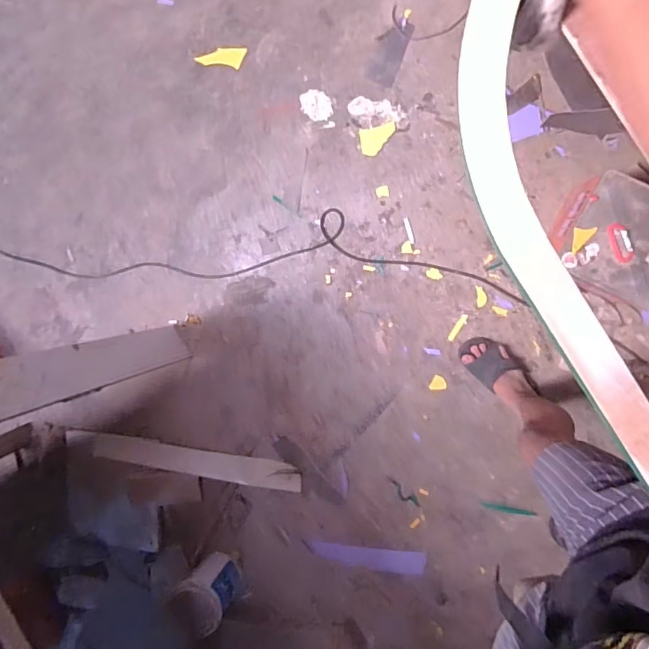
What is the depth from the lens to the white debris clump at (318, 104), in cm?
134.4
